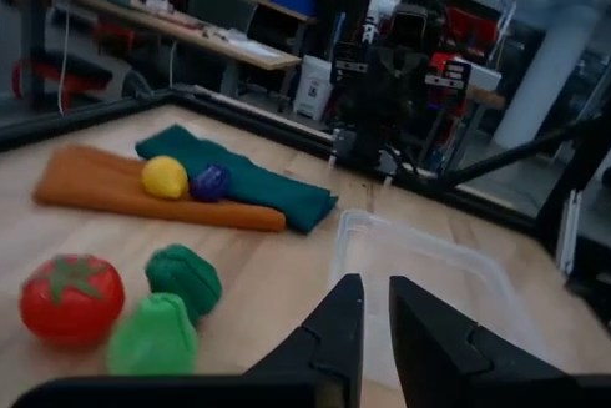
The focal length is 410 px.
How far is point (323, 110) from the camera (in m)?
4.74
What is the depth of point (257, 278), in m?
0.38
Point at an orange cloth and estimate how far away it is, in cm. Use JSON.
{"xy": [91, 179], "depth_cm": 40.2}
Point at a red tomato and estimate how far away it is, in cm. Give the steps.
Position in the image: (71, 292)
Opposite edges: (72, 255), (72, 344)
Size in pixels = 344 - 255 = 89 px
Real size ≈ 5.5 cm
Distance = focal length · real size / size in pixels = 410 · 5.5 / 89 = 25.3 cm
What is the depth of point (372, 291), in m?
0.42
